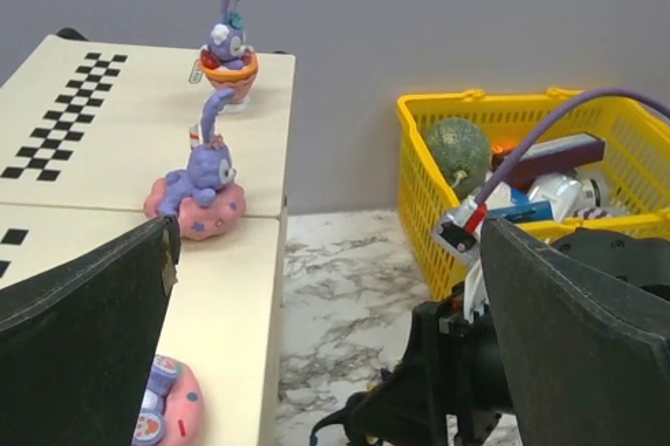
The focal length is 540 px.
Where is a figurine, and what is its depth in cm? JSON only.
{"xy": [227, 59], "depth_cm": 43.1}
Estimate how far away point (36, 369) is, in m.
0.08
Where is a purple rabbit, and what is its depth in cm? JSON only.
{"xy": [208, 172], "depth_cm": 32.6}
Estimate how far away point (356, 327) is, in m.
0.81
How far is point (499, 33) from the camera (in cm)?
85.5
